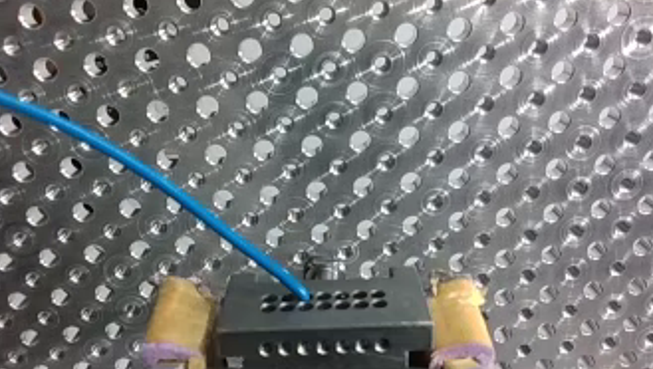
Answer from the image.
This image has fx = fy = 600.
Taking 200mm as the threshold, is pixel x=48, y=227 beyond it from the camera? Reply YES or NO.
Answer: YES
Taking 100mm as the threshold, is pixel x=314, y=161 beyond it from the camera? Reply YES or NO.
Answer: YES
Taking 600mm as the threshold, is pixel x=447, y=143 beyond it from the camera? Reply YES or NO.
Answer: NO
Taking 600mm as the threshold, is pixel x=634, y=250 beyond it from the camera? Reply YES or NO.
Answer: NO
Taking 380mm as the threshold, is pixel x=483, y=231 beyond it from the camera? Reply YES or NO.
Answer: NO
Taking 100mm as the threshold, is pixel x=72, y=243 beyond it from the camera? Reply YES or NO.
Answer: YES
